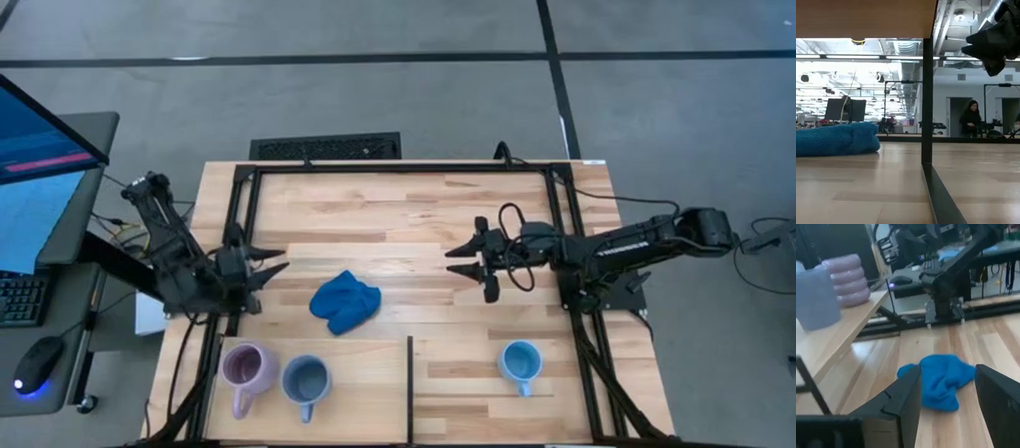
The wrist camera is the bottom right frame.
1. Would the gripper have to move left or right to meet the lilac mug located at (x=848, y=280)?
left
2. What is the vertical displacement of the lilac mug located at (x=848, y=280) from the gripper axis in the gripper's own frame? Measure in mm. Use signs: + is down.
-17
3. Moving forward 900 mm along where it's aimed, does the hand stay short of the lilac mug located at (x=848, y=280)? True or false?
false
